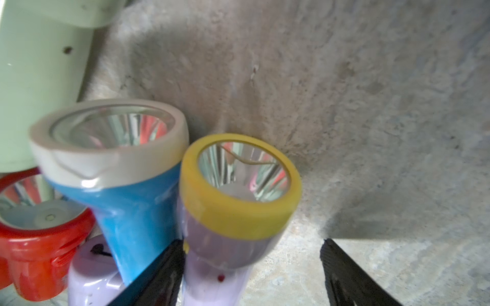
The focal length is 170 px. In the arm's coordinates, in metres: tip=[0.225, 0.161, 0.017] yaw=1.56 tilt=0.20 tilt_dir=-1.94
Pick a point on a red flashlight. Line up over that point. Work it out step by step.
Red flashlight: pixel (46, 224)
Spot straight below the gripper: (253, 228)
Error right in the picture ≈ -0.118 m
Error up in the picture ≈ 0.008 m
Picture right, in the arm's axes = (cos(yaw), sin(yaw)) = (cos(1.56), sin(1.56)) = (0.011, 1.000)
Picture up, in the arm's axes = (-sin(yaw), cos(yaw)) = (-1.000, 0.011)
Move = error right × picture right + error up × picture up = -0.118 × (0.011, 1.000) + 0.008 × (-1.000, 0.011) = (-0.009, -0.118) m
New position = tip + move = (0.225, 0.161) + (-0.009, -0.118) = (0.216, 0.043) m
Distance to move = √((-0.009)² + (-0.118)²) = 0.118 m
Lined up before moving (within 0.02 m)? 0.118 ≥ 0.02, so no
